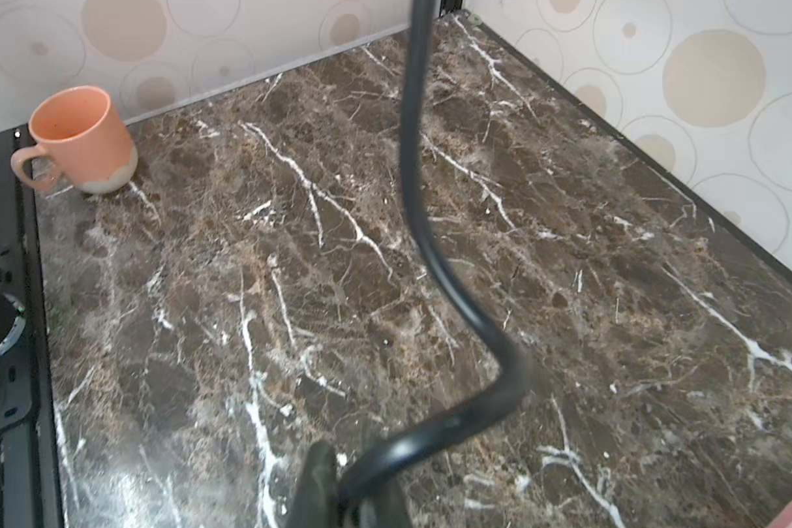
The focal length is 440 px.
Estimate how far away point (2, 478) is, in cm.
37.8
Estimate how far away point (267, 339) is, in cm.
43.6
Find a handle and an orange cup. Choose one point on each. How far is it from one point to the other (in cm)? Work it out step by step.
Handle: pixel (29, 153), depth ≈ 47.7 cm
Orange cup: pixel (81, 137), depth ≈ 47.7 cm
Difference in the image plane ≈ 5.9 cm
Depth difference = 47.7 - 47.7 = 0.0 cm
Total distance = √(difference in the image plane² + depth difference²) = √(5.9² + 0.0²) = 5.9 cm
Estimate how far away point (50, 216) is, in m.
0.534
